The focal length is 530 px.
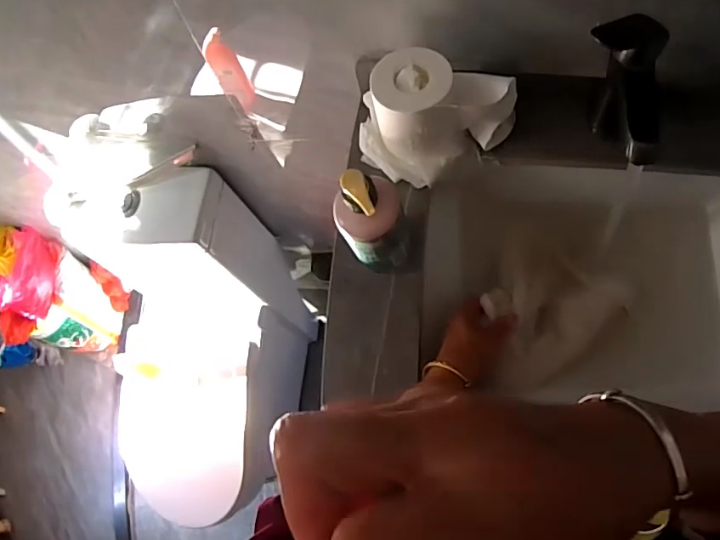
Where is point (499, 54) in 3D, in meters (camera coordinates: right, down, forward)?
(0.137, -0.229, 0.512)

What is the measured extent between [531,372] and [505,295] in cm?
9.0

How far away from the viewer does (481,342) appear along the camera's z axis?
0.532m

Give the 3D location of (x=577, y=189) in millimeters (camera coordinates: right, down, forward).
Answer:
(282, -107, 640)

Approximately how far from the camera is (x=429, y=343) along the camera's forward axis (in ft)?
1.735

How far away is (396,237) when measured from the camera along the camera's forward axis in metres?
0.489

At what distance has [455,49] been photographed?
1.728 ft

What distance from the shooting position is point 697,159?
523 mm

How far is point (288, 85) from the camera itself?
125.3 centimetres

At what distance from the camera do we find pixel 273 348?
1.179m

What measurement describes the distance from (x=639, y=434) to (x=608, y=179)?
1.825 feet

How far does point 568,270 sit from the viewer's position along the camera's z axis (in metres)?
0.614

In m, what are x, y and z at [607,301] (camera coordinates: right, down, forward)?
(0.296, 0.040, 0.583)

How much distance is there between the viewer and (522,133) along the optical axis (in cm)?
56.3
